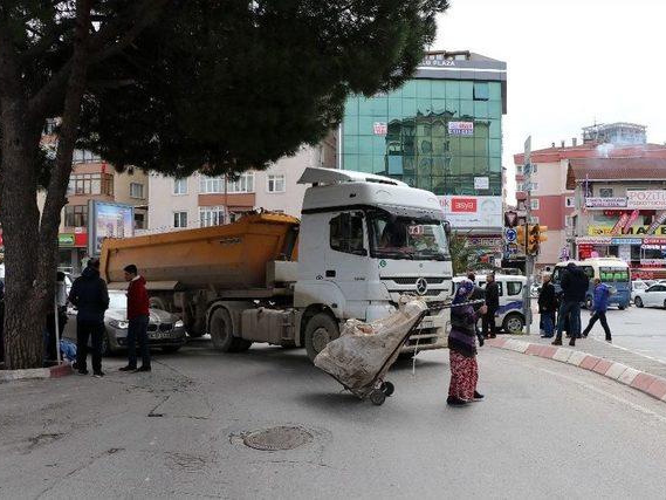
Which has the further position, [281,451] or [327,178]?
[327,178]

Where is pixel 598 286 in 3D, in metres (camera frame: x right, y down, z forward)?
(6.71, 0.92, 17.32)

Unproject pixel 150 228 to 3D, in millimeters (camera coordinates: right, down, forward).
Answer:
(-15066, -1739, 57072)

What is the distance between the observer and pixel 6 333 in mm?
10808

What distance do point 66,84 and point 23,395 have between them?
510 centimetres

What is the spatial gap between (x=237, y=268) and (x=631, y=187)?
61340mm

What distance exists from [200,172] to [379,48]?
6.59 m

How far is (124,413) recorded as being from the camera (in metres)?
7.98

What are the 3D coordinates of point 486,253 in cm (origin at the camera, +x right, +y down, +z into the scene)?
(1225, 28, 5491)

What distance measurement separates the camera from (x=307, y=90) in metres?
10.4

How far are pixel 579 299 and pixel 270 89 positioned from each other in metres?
8.69

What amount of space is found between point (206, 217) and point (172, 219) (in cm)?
320

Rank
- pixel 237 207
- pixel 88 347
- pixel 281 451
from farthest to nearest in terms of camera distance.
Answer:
pixel 237 207 → pixel 88 347 → pixel 281 451

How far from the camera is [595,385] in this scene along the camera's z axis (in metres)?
10.2

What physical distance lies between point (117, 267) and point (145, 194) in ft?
149

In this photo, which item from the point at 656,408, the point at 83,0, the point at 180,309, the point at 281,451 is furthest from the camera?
the point at 180,309

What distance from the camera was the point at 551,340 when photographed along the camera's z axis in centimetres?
1654

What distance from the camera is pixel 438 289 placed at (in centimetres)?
1185

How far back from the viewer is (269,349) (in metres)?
15.2

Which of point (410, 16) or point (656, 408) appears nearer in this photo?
point (656, 408)

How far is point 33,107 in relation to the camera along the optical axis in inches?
439

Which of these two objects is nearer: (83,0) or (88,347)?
(83,0)

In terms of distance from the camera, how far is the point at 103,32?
35.4 ft
